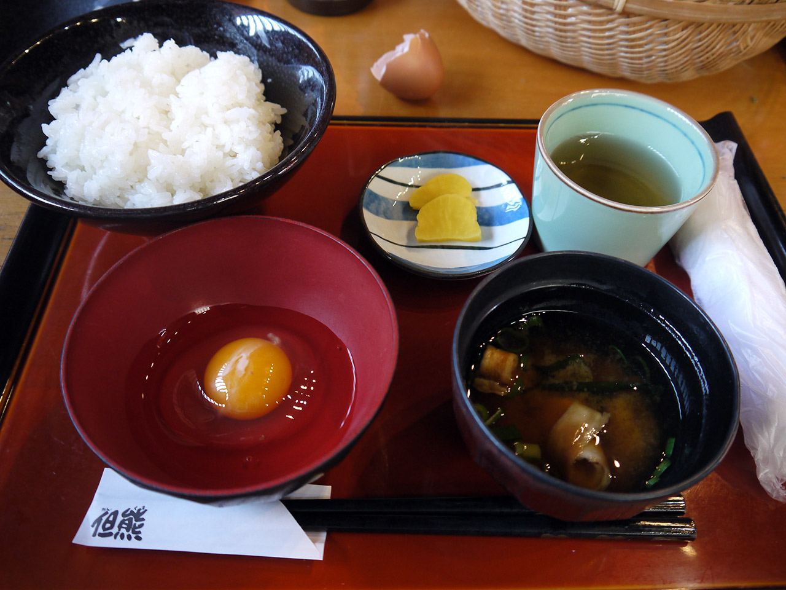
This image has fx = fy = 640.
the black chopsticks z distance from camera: 231 millimeters.
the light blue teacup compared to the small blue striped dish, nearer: The light blue teacup.
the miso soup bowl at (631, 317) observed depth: 252 millimeters.
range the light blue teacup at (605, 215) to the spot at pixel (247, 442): 170 millimeters.
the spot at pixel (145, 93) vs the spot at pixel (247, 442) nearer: The spot at pixel (247, 442).
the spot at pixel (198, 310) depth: 278 millimeters.
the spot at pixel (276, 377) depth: 260 millimeters.
